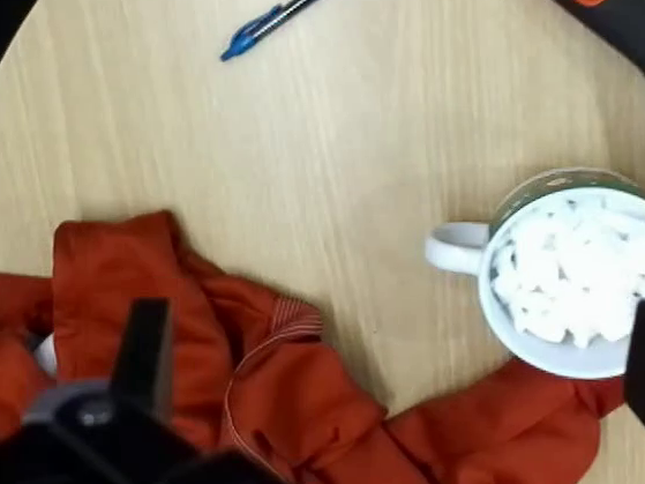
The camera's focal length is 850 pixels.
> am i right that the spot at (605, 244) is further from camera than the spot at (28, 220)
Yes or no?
No
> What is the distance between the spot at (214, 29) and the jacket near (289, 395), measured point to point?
About 27.2 cm
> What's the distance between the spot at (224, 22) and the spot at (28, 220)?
About 23.6 cm
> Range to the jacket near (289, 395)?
About 62.3 cm
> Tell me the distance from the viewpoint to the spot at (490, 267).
About 56.1 cm
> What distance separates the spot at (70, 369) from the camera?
About 63.7 cm
